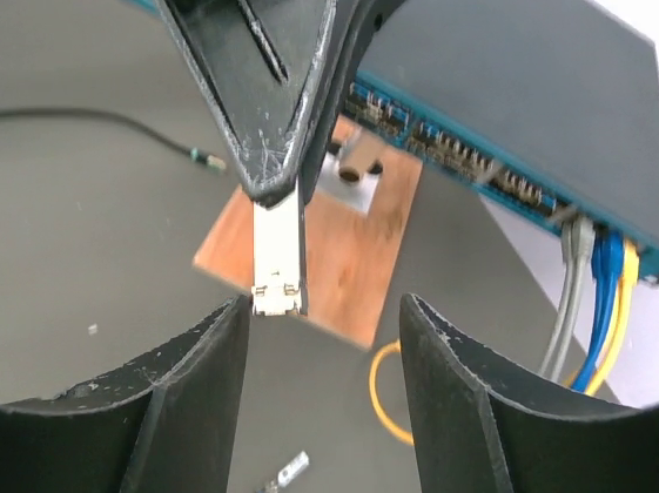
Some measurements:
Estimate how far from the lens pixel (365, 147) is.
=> 0.53m
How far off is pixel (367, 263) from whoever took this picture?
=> 0.58m
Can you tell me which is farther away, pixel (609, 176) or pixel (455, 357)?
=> pixel (609, 176)
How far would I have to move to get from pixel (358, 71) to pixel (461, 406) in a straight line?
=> 0.25m
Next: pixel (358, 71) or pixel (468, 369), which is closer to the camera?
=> pixel (468, 369)
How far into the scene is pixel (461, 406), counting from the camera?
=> 0.08m
